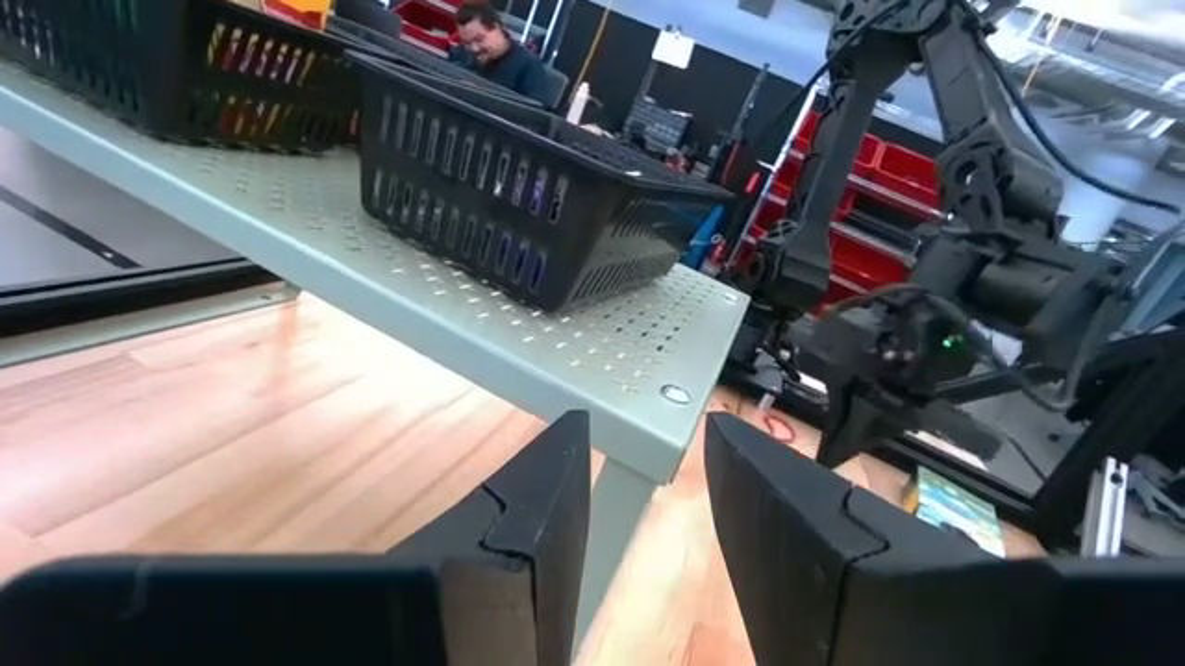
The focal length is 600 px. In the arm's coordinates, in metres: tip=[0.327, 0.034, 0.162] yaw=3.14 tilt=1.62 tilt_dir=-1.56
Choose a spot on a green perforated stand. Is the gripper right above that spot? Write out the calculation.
Green perforated stand: at (554, 317)
Where the gripper would land: below the picture
Error right in the picture ≈ -0.022 m
Error up in the picture ≈ 0.097 m
Picture right, in the arm's axes = (cos(yaw), sin(yaw)) = (cos(3.14), sin(3.14)) = (-1.000, 0.002)
Picture up, in the arm's axes = (-sin(yaw), cos(yaw)) = (-0.002, -1.000)
Move = error right × picture right + error up × picture up = -0.022 × (-1.000, 0.002) + 0.097 × (-0.002, -1.000) = (0.022, -0.097) m
Target = tip + move = (0.327, 0.034) + (0.022, -0.097) = (0.349, -0.063) m
Distance to move = √(0.022² + (-0.097)²) = 0.099 m
Lined up (within 0.02 m)? 0.099 ≥ 0.02, so no
